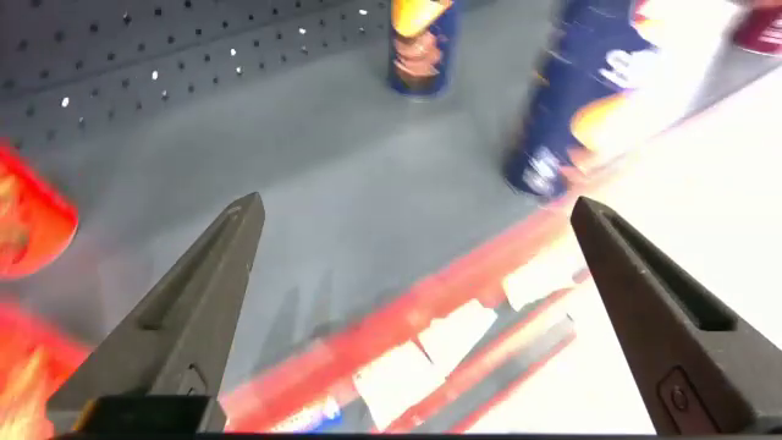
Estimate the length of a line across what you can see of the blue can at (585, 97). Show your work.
Real span ≈ 5.4 cm
Opposite edges: (539, 80), (619, 110)
Apparent span = √((619 − 539)² + (110 − 80)²) = 85 px
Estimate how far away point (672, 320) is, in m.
0.081
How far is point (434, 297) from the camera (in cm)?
27.9
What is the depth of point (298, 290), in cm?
27.1
